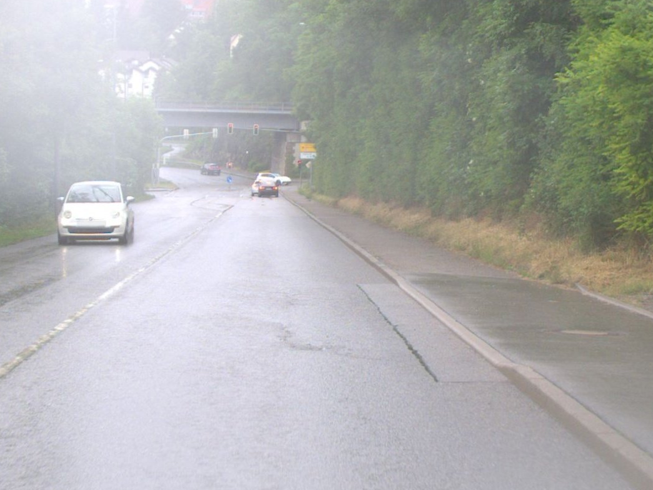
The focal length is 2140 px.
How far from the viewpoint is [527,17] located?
40.4 metres

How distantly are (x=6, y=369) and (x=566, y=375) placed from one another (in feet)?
14.3

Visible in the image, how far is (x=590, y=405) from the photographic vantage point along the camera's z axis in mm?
13260

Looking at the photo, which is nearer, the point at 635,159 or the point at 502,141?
the point at 635,159

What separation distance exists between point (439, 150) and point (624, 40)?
112 ft

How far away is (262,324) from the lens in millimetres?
21422

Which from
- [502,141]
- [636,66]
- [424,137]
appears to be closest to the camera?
[636,66]

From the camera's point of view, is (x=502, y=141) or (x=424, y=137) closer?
(x=502, y=141)

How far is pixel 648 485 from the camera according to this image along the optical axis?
10501mm

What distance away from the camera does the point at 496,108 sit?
46497 millimetres

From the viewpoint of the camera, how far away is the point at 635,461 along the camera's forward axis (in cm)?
1093

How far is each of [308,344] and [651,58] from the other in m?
9.93

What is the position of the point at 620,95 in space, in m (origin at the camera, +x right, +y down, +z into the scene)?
(4.01, -2.03, 29.31)

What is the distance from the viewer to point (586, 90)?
3417 cm

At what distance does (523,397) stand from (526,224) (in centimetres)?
2774

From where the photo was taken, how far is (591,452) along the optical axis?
11.9 metres

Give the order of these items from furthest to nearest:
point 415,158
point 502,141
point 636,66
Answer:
point 415,158
point 502,141
point 636,66

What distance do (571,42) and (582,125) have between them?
2951mm

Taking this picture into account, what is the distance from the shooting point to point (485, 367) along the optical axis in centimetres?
1678

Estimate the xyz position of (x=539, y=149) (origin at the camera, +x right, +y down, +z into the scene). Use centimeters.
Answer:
(409, -183, 4129)

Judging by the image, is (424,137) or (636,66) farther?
(424,137)

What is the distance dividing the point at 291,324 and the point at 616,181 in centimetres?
1242

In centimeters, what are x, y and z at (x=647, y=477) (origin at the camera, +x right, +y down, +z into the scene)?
(155, 112, 1043)
